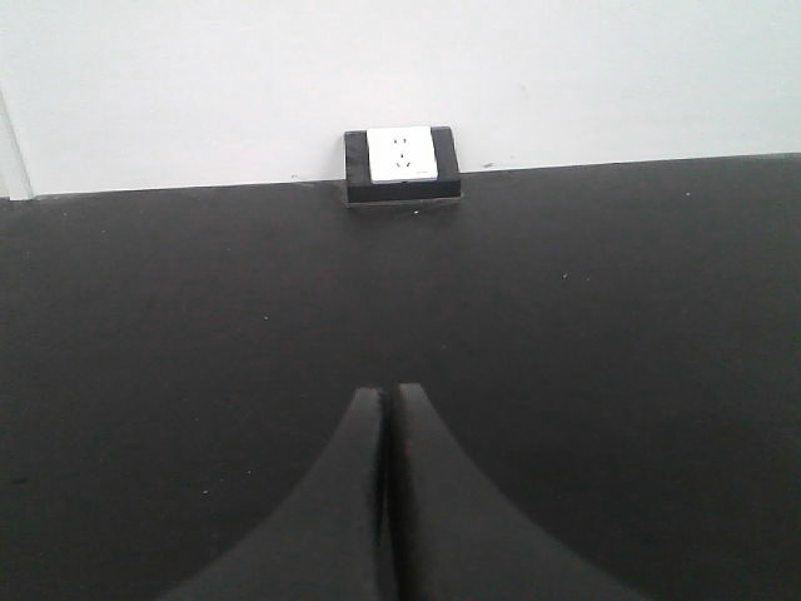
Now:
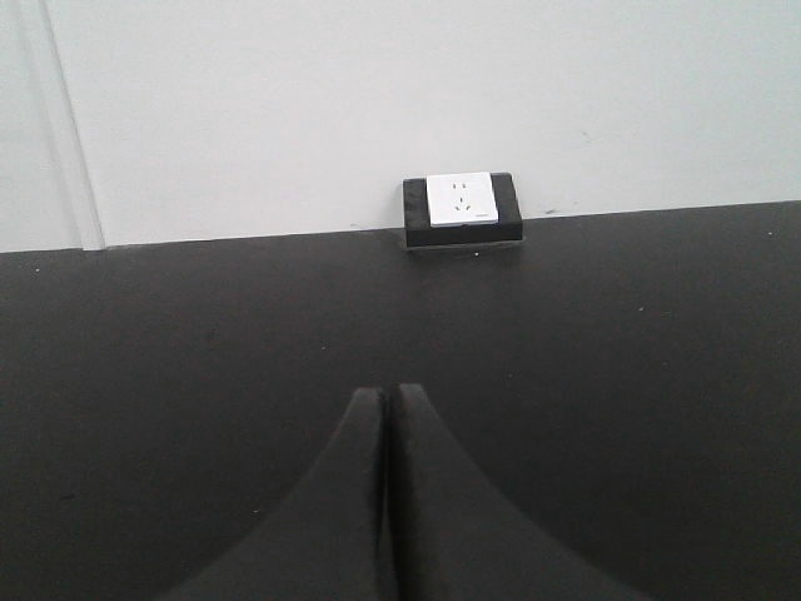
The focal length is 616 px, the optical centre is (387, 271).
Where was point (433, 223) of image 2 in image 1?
[374, 180]
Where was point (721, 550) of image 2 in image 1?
[623, 516]
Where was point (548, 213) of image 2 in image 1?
[486, 167]
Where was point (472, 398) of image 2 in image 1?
[411, 370]
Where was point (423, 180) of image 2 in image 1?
[364, 133]
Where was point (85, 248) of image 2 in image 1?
[12, 197]
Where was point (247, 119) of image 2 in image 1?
[179, 65]
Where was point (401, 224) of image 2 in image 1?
[342, 177]
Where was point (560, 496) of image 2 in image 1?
[487, 468]
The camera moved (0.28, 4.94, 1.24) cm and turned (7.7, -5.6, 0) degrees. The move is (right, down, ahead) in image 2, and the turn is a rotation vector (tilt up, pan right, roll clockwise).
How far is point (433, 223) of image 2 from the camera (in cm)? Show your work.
In image 1: (374, 180)
Lens distortion: small
With the camera's turn undone = (374, 180) rotated by (-7.7, 5.6, 0) degrees = (434, 263)
Disparity in y = 263 - 223 = 40 px
Pixels from centre = 263 - 271 = -8 px
Depth = (focal length * move down - pixels from centre * move ahead) / disparity = (616 * 4.94 - (-8) * 1.24) / 40 = (3043.04 - (-9.92)) / 40 = 3052.96 / 40 = 76.3 cm
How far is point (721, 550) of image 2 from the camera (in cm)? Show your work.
In image 1: (623, 516)
Lens distortion: small
With the camera's turn undone = (623, 516) rotated by (-7.7, 5.6, 0) degrees = (714, 632)
Disparity in y = 632 - 550 = 82 px
Pixels from centre = 632 - 271 = 361 px
Depth = (focal length * move down - pixels from centre * move ahead) / disparity = (616 * 4.94 - 361 * 1.24) / 82 = (3043.04 - 447.64) / 82 = 2595.4 / 82 = 31.7 cm
